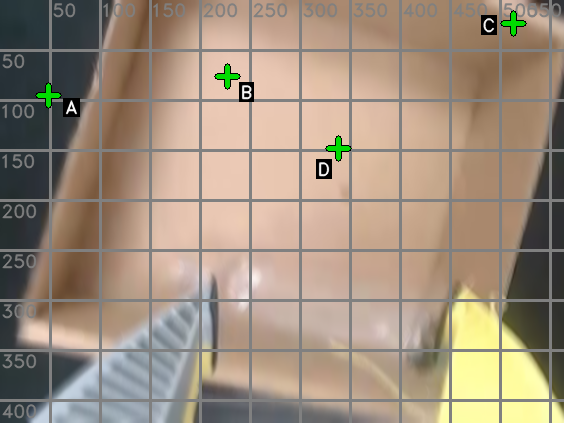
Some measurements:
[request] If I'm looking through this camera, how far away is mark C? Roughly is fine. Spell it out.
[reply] Twenty-one centimetres.
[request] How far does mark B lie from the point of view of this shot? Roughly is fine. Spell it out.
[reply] Twenty-four centimetres.
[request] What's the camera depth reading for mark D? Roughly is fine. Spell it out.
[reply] Twenty-five centimetres.
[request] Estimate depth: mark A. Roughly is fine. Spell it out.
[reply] Twenty-two centimetres.
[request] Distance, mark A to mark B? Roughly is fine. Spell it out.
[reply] Seven centimetres.
